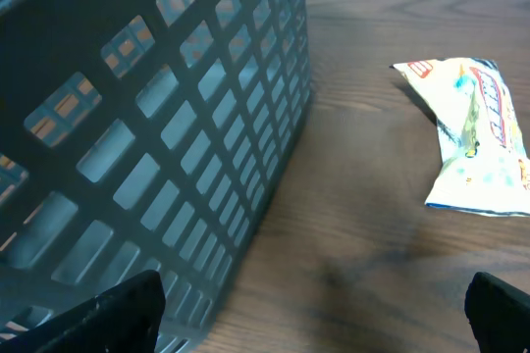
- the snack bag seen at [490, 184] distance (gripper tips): 254 mm
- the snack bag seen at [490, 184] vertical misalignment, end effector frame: 61 mm down
